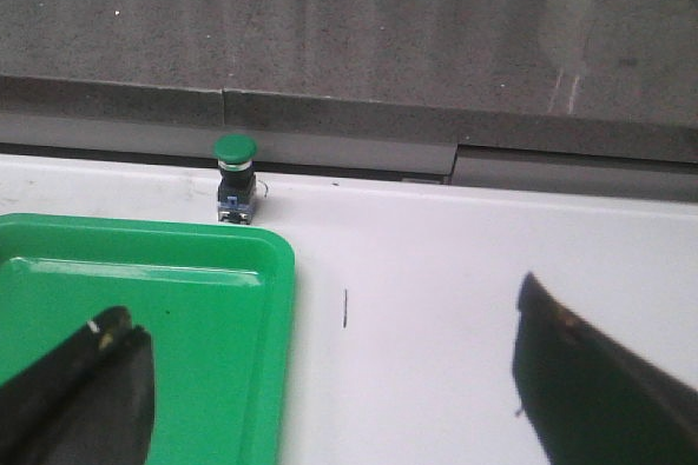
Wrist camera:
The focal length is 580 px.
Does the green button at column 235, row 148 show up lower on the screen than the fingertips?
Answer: no
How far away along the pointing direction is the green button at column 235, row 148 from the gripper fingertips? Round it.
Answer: approx. 37 centimeters
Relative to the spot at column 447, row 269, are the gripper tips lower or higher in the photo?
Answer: lower
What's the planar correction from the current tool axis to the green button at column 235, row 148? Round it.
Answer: left: 8 centimeters / down: 7 centimeters
